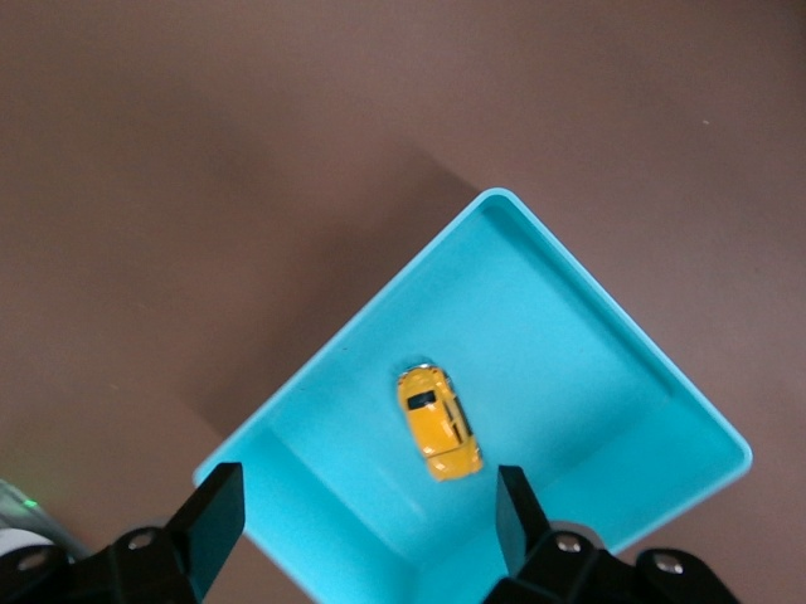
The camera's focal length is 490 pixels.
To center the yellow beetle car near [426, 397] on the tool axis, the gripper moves 1.2 inches right and 1.7 inches down.
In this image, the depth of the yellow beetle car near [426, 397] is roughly 15.7 inches.
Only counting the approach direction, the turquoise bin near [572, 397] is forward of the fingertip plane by 9.6 inches.
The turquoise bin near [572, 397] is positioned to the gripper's right.
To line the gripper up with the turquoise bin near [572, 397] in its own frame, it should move 6.1 inches right and 1.9 inches down.
